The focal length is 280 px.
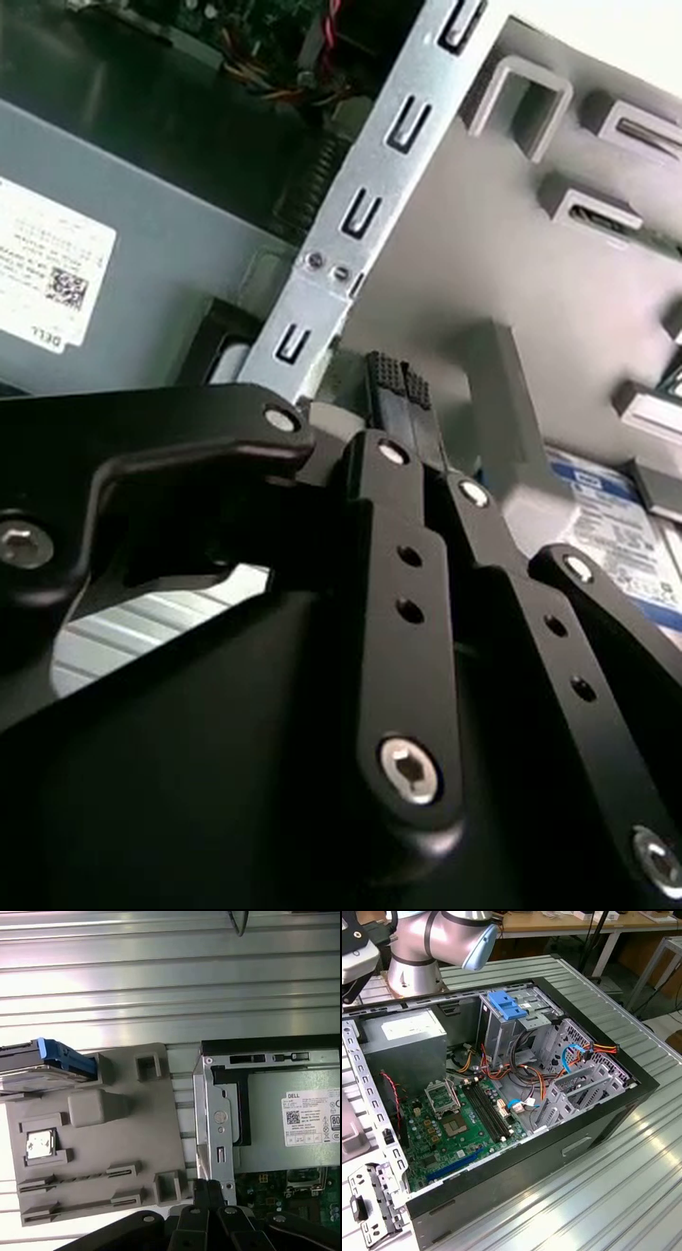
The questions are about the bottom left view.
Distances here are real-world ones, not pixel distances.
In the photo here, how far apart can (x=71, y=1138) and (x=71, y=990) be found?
0.200 metres

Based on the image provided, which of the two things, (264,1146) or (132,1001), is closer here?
(264,1146)

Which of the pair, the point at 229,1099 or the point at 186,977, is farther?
the point at 186,977

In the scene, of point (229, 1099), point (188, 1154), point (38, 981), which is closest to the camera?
point (229, 1099)

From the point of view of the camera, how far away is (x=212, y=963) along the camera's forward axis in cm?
38.7

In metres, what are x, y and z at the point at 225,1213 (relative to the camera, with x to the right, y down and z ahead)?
(0.021, 0.052, 0.107)

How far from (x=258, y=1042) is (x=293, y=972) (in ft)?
0.784

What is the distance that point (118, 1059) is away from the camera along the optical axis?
376 millimetres

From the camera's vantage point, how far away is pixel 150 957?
391 mm

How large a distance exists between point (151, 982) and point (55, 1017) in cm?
13.9

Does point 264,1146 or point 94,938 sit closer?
point 264,1146

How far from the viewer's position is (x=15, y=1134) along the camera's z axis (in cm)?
37.3

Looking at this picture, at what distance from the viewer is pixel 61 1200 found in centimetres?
36.6

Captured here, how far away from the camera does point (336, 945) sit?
15.03 inches

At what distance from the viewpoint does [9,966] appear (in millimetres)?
399

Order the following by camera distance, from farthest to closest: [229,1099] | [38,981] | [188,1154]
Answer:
[38,981] > [188,1154] > [229,1099]

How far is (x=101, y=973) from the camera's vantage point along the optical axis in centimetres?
39.2

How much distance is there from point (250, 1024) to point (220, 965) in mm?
93

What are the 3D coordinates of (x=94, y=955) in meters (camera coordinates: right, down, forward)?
(-0.104, -0.174, 0.395)

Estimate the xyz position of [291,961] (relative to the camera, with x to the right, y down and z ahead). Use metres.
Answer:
(0.171, -0.168, 0.383)

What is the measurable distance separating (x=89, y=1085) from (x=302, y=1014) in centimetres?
29.9

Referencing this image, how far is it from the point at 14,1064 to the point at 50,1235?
258 millimetres

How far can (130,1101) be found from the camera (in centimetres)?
37.0
